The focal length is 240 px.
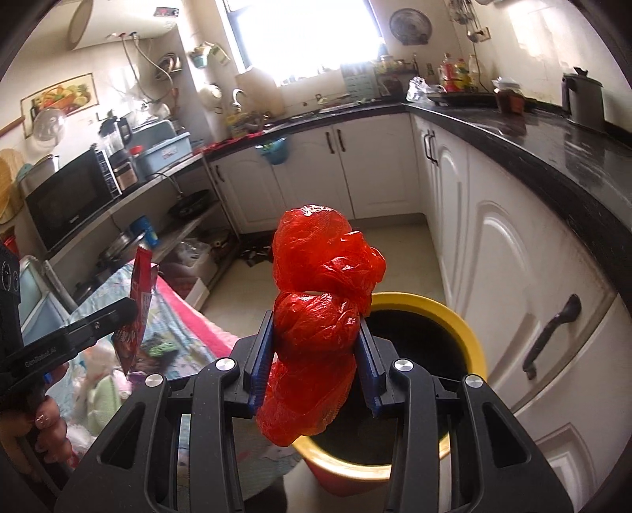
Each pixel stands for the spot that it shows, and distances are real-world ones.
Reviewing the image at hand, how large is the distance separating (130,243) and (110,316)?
114.7cm

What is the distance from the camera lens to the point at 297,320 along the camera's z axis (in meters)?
0.099

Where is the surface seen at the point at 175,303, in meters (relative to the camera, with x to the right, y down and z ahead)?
(-0.278, 0.088, 0.423)

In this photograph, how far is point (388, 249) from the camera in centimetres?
129.8

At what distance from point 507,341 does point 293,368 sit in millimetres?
331

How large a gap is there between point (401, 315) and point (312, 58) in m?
1.901

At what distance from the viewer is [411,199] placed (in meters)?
1.286

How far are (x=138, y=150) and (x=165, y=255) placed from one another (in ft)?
2.213

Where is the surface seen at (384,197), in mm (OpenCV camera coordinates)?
(406, -356, 1327)

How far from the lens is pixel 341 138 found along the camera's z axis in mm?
1170

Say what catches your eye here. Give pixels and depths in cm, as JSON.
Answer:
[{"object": "bin", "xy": [466, 328], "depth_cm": 26.8}, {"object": "crumpled red plastic bag", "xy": [320, 300], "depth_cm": 10.5}, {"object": "wrapper", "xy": [138, 300], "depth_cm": 14.8}]

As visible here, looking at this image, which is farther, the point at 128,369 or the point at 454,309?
the point at 454,309

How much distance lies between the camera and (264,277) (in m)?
1.420

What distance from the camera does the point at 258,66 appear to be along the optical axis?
1.409 m

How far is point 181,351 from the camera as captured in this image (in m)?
0.312

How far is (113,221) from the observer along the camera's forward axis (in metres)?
1.097

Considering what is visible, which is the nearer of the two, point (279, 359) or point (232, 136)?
point (279, 359)

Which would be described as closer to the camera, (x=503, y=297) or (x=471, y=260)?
(x=503, y=297)
